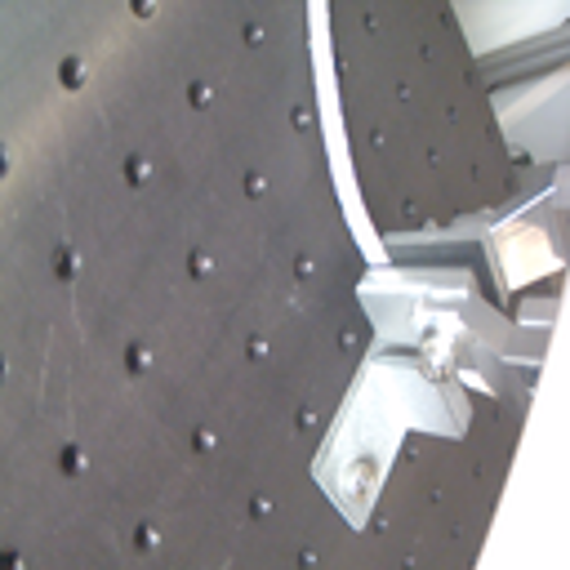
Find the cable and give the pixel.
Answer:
(340, 158)

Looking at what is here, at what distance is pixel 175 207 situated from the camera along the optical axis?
12.2 centimetres

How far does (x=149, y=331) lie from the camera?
117 millimetres

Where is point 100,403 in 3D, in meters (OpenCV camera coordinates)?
(-0.044, 0.021, 0.109)

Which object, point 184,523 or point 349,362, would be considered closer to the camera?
point 184,523

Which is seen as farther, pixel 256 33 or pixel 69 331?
pixel 256 33

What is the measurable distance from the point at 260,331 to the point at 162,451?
3.9 centimetres

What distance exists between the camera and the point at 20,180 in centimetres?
9.8

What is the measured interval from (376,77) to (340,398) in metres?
0.090

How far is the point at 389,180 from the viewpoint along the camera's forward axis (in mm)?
172

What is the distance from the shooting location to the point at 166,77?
0.121 m

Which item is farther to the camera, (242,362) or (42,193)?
(242,362)

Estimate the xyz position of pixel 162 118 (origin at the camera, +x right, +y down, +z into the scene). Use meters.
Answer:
(-0.032, -0.034, 0.120)

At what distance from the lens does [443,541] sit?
19.3 cm

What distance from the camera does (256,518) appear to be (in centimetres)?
13.7

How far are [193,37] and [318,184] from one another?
5.3 cm

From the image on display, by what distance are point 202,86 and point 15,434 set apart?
0.084 m

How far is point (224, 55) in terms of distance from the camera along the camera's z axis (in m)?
0.131
